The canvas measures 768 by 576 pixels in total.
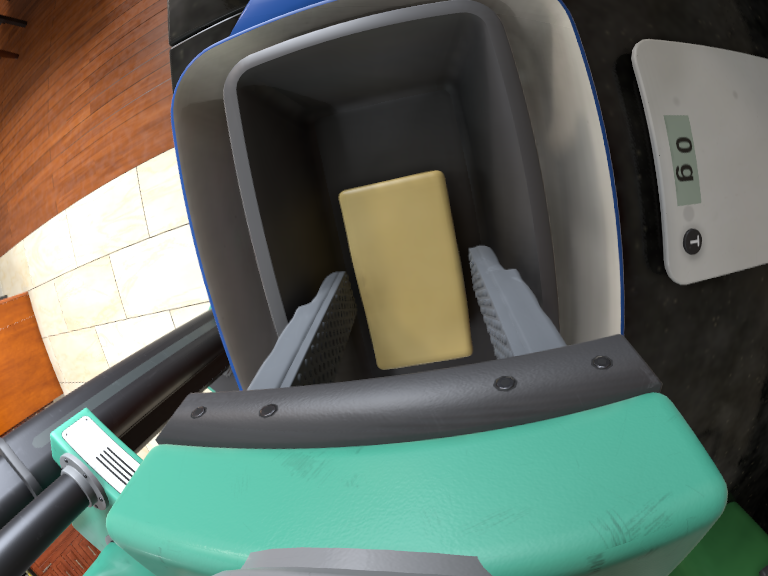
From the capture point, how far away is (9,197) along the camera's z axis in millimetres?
1327

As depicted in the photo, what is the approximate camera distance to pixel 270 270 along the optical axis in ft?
0.514

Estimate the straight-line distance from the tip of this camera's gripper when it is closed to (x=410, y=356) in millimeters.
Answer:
41

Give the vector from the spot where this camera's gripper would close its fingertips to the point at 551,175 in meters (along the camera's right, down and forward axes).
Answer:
(0.086, -0.063, 0.006)

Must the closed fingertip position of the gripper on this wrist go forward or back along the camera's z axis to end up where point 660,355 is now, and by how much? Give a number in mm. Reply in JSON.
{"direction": "forward", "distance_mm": 33}

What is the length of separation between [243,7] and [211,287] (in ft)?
0.676

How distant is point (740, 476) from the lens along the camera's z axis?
0.771 feet

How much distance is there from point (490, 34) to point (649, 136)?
5.90 inches

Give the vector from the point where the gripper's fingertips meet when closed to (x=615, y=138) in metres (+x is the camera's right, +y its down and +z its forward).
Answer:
(0.138, -0.094, 0.002)

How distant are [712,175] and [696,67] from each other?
7.8 cm

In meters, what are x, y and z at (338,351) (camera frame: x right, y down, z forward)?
(-0.019, 0.027, 0.148)

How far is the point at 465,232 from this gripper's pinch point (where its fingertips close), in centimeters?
5.1

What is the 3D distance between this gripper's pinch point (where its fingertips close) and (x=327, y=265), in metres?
0.054

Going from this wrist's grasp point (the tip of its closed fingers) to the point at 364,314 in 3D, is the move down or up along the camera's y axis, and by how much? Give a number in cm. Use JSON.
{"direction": "down", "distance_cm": 2.1}

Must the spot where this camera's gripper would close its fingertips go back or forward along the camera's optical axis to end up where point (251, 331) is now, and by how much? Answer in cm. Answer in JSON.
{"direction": "forward", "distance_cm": 2.4}

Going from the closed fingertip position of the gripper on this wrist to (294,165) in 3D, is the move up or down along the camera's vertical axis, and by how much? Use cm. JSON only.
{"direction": "up", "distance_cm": 6.3}

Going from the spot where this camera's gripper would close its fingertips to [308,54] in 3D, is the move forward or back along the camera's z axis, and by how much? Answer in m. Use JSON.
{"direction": "back", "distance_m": 0.050}

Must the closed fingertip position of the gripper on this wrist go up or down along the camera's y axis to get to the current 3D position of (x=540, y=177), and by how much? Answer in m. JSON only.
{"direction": "up", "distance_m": 0.041}

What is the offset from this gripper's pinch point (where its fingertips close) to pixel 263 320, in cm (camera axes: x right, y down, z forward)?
(-9.1, 2.5, 3.7)

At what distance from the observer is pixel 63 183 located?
1245 mm
